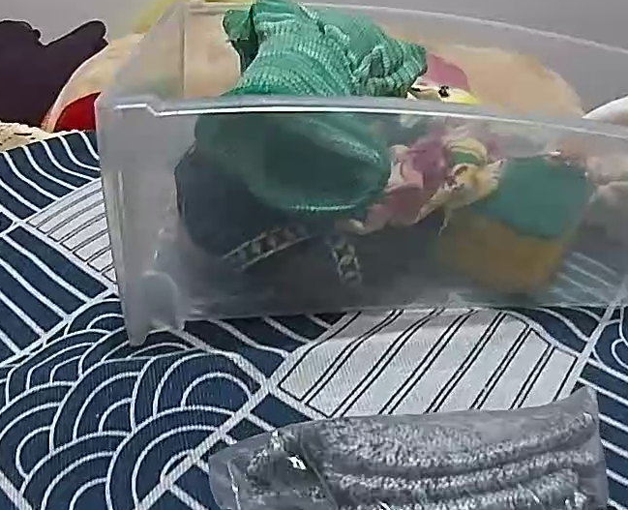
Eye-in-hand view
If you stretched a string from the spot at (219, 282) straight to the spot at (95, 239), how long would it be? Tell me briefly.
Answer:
Close to 7.7 cm.
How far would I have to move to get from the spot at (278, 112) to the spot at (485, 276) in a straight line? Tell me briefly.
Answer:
8.8 cm
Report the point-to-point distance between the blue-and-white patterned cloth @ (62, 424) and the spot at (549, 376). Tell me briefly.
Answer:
Looks like 14.6 cm.
